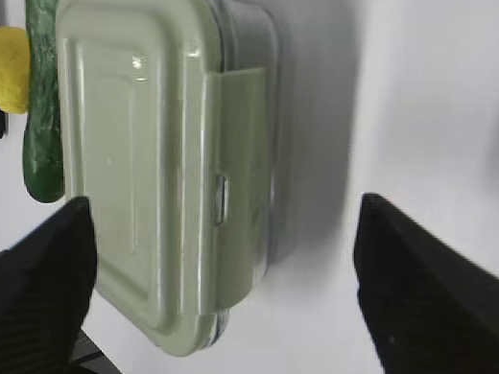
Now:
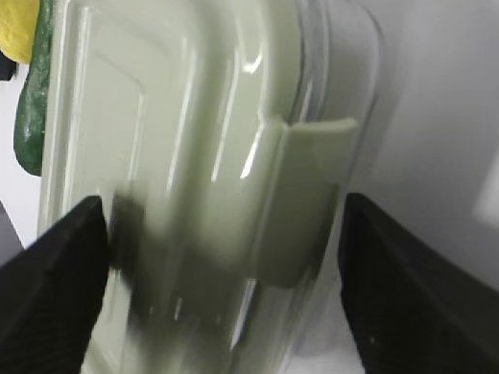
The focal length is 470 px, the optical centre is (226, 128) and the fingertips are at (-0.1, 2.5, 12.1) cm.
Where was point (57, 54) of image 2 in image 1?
[62, 81]
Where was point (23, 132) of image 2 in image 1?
[32, 165]
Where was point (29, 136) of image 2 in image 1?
[37, 167]
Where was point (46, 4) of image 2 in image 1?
[37, 55]
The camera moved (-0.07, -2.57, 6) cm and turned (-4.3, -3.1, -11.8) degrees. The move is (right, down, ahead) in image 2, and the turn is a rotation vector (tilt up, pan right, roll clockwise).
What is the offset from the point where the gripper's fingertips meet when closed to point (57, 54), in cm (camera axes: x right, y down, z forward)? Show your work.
Match in image 1: (62, 81)
Lens distortion: small
Corrected for the turn = (62, 81) rotated by (4.3, 3.1, 11.8) degrees = (104, 16)
Disparity in x = 104 − 57 = 47 px
Pixels from centre = 104 − 226 = -122 px
Depth = (focal length × move right − pixels from centre × move ahead) ÷ disparity = (470 × (-0.07) − (-122) × 6) ÷ 47 = (-32.9 − (-732)) ÷ 47 = 699.1 ÷ 47 = 14.9 cm
Right of the camera = (x − centre x) × depth ÷ focal length = (57 − 226) × 14.9 ÷ 470 = -5.4 cm
Down from the camera = (y − centre y) × depth ÷ focal length = (54 − 128) × 14.9 ÷ 470 = -2.3 cm
From the fingertips = (right, down, depth) − fingertips = (-5.4, -2.3, 14.9) − (-0.1, 2.5, 12.1) = (-5.3, -4.8, 2.8) cm
Is that point where the fingertips would close? no
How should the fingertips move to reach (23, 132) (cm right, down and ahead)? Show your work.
Match in image 1: (32, 165)
Lens distortion: small
Corrected for the turn = (32, 165) rotated by (4.3, 3.1, 11.8) degrees = (61, 92)
Disparity in y = 92 − 132 = -40 px
Pixels from centre = 92 − 128 = -36 px
Depth = (focal length × move down − pixels from centre × move ahead) ÷ disparity = (470 × (-2.57) − (-36) × 6) ÷ (-40) = (-1207.9 − (-216)) ÷ (-40) = -991.9 ÷ (-40) = 24.8 cm
Right of the camera = (x − centre x) × depth ÷ focal length = (23 − 226) × 24.8 ÷ 470 = -10.7 cm
Down from the camera = (y − centre y) × depth ÷ focal length = (132 − 128) × 24.8 ÷ 470 = 0.2 cm
From the fingertips = (right, down, depth) − fingertips = (-10.7, 0.2, 24.8) − (-0.1, 2.5, 12.1) = (-10.6, -2.3, 12.7) cm
Is that point where the fingertips would close? no
